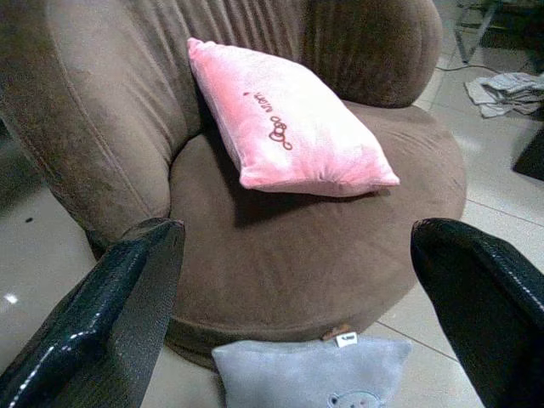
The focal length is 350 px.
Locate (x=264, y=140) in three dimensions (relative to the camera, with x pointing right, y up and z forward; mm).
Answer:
(-7, 81, 459)

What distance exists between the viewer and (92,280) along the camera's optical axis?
65 millimetres

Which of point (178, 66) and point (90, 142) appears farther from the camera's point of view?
point (178, 66)

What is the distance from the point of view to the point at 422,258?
98 millimetres

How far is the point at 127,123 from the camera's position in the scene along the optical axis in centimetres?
47.7

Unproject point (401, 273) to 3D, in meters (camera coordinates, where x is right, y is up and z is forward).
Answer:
(0.204, -0.111, 0.533)

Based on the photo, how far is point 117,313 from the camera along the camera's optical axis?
6.1 cm

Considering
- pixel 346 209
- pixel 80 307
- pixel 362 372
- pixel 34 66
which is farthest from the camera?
pixel 346 209

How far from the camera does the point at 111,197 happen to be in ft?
1.47

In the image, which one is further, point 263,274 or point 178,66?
point 178,66

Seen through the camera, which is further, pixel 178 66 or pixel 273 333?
pixel 178 66

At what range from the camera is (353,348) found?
477 millimetres

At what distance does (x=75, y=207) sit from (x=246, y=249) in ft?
0.78

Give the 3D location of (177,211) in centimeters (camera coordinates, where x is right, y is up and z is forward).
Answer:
(-15.6, -1.7, 58.0)

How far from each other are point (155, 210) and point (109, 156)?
0.363ft

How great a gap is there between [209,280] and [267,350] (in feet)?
0.42

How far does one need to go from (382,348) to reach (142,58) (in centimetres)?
58.1

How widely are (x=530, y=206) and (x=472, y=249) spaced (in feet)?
4.13

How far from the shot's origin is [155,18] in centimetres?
59.4

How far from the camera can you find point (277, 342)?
487mm

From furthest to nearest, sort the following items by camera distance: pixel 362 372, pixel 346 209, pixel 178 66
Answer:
1. pixel 178 66
2. pixel 346 209
3. pixel 362 372

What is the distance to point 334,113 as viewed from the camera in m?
0.53

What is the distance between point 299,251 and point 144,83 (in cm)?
36.8
